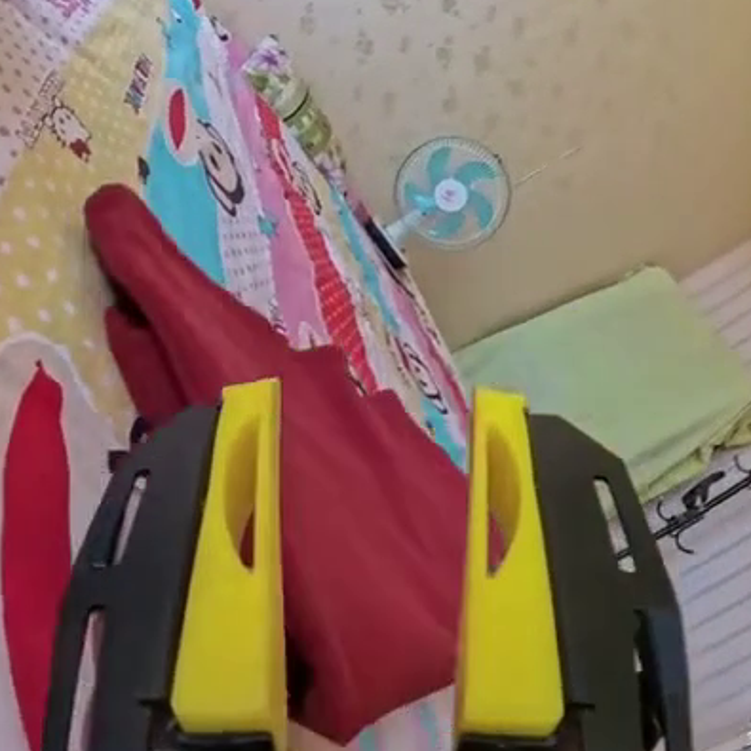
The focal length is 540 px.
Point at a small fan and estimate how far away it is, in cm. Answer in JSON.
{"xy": [453, 194], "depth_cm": 186.7}
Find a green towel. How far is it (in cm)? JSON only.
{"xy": [637, 365], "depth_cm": 271.0}
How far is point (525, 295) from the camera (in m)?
2.899
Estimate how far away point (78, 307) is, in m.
0.303
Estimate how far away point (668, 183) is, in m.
2.517
